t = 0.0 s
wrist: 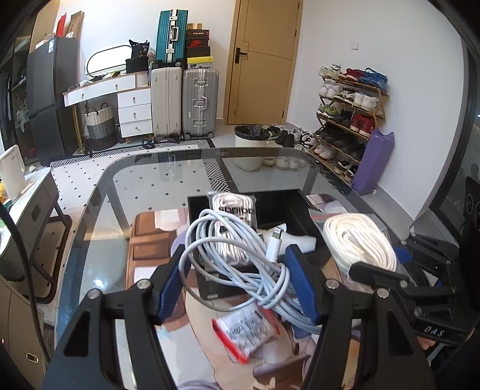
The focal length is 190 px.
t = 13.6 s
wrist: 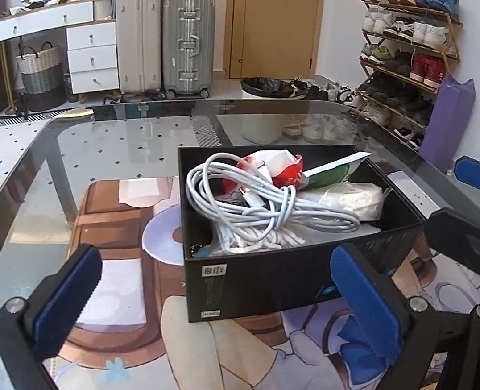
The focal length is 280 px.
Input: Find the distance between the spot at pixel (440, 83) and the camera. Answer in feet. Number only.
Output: 3.5
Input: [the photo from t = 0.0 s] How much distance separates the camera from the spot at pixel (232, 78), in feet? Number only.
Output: 6.3
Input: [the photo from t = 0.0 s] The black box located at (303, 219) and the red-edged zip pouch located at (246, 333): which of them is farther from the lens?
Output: black box
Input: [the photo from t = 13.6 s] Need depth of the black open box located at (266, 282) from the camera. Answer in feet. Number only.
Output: 0.5
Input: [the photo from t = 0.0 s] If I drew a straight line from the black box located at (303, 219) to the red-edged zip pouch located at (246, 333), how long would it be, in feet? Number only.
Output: 0.6
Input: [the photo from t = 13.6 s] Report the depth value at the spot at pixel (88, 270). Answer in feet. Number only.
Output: 0.3
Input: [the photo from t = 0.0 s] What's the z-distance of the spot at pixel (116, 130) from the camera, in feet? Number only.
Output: 5.2
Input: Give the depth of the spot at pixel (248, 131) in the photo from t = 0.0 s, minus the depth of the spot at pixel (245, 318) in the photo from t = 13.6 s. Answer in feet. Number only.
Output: 3.8
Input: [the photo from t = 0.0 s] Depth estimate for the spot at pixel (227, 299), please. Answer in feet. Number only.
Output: 0.7
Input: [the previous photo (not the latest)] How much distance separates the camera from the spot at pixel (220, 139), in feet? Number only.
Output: 6.0
